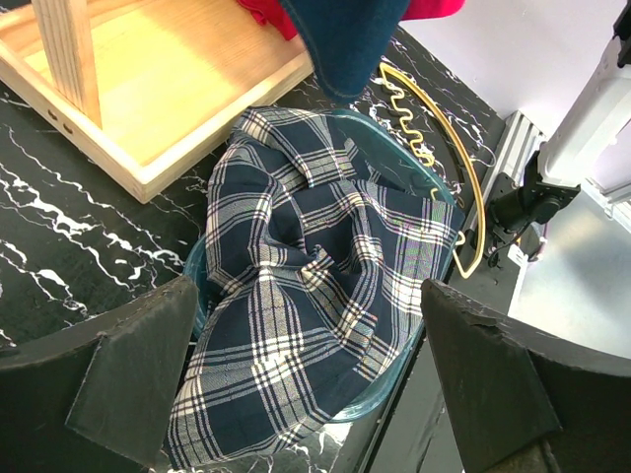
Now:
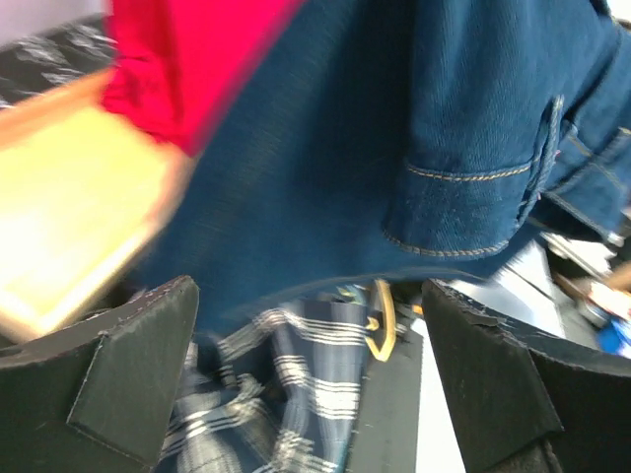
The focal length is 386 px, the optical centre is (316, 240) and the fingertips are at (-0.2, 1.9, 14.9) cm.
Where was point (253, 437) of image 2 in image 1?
[321, 303]
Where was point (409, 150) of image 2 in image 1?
out of view
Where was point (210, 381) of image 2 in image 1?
[286, 246]
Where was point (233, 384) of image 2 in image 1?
[308, 254]
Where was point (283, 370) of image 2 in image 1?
[359, 247]
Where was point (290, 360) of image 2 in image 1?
[367, 239]
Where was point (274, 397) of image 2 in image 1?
[346, 274]
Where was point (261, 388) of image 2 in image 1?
[334, 264]
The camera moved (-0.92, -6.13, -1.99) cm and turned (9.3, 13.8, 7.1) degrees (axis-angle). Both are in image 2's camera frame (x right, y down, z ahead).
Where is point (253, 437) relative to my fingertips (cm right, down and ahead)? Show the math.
In image 1: (321, 303)
Lens distortion: small
With the camera's turn undone = (321, 303) rotated by (-9.3, -13.8, -7.1) degrees = (237, 377)
Shift in y = 377 − 437 = -60 px
Pixels from centre = 377 − 240 = 137 px
Depth = (focal length × move down − pixels from centre × move ahead) / shift = (386 × (-6.13) − 137 × (-1.99)) / (-60) = (-2366.18 − (-272.63)) / (-60) = -2093.55 / (-60) = 34.9 cm
Right of the camera ≈ -5.8 cm
Down from the camera ≈ 18.0 cm
From the fingertips = (right, down, depth) − fingertips = (-5.8, 18.0, 34.9) − (-0.2, 1.9, 14.9) = (-5.6, 16.1, 20.0) cm
If I closed now, would that point be between the fingertips? no
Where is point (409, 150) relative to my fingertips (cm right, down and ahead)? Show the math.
In image 1: out of view, so can't triangulate
Depth by eye ≈ 18.0 cm
Right of the camera = (x − centre x) × depth / focal length = (409 − 316) × 18.0 / 386 = 4.3 cm
Down from the camera = (y − centre y) × depth / focal length = (150 − 240) × 18.0 / 386 = -4.2 cm
From the fingertips = (right, down, depth) − fingertips = (4.3, -4.2, 18.0) − (-0.2, 1.9, 14.9) = (4.5, -6.1, 3.1) cm
If I closed now, would that point be between the fingertips? no
